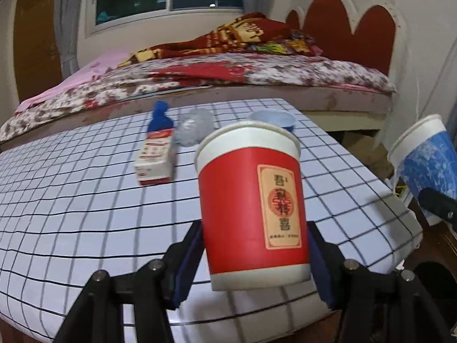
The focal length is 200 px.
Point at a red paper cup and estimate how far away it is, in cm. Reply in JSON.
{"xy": [248, 162], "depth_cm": 9.5}
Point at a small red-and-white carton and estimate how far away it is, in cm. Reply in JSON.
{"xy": [155, 159], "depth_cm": 25.5}
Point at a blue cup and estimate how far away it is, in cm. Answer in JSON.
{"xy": [279, 117], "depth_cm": 36.2}
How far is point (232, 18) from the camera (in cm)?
159.6
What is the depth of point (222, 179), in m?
0.095
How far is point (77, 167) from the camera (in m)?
0.288
